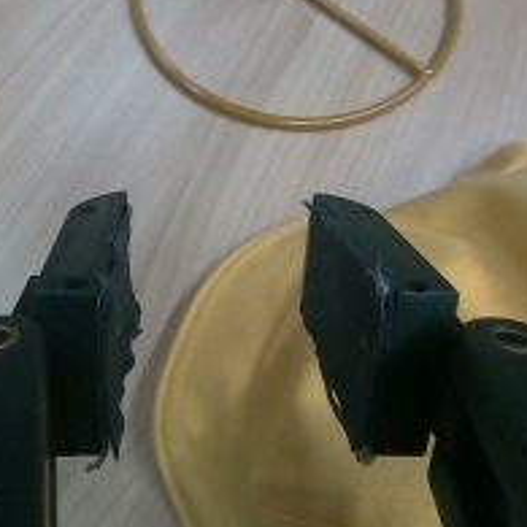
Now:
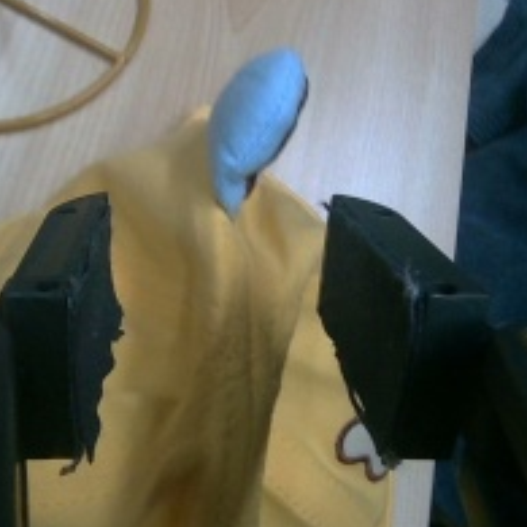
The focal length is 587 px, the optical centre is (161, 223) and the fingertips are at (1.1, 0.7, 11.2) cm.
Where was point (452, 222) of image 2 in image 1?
out of view
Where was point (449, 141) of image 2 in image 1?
out of view
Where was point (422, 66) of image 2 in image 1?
out of view
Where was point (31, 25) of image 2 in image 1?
[330, 24]
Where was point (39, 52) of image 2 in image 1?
[336, 53]
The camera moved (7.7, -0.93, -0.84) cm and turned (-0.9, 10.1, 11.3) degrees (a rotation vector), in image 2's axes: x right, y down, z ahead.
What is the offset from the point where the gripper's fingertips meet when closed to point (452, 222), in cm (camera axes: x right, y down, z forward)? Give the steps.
Same point in image 1: out of view, so can't triangulate
Depth by eye ~ 28.2 cm
Right of the camera = (x - centre x) * depth / focal length = (452 - 161) * 28.2 / 587 = 14.0 cm
Down from the camera = (y - centre y) * depth / focal length = (222 - 223) * 28.2 / 587 = 0.0 cm
Offset = (right, down, depth) - fingertips = (14.0, 0.0, 28.2) - (1.1, 0.7, 11.2) = (12.9, -0.7, 17.0) cm
Between the fingers? no
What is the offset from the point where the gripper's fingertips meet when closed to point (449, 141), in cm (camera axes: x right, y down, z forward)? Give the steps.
Same point in image 1: out of view, so can't triangulate
Depth by eye ~ 29.7 cm
Right of the camera = (x - centre x) * depth / focal length = (449 - 161) * 29.7 / 587 = 14.6 cm
Down from the camera = (y - centre y) * depth / focal length = (141 - 223) * 29.7 / 587 = -4.1 cm
Offset = (right, down, depth) - fingertips = (14.6, -4.1, 29.7) - (1.1, 0.7, 11.2) = (13.5, -4.8, 18.5) cm
Between the fingers? no
